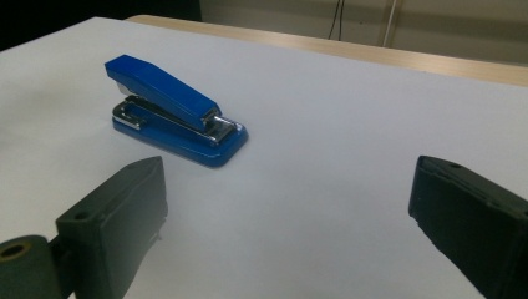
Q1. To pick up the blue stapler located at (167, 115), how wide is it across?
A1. 6.0 centimeters.

